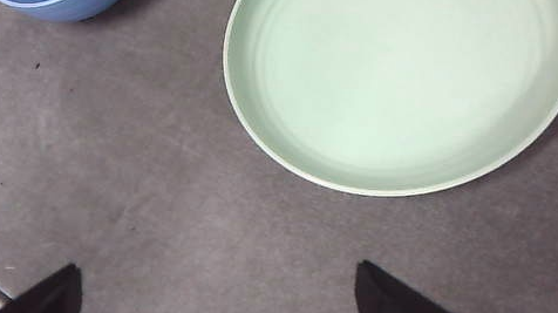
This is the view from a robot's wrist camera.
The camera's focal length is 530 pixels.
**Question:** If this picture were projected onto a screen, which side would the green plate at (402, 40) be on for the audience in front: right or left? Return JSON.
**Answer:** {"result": "right"}

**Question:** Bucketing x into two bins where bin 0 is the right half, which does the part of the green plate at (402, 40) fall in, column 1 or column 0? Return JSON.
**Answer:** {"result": "column 0"}

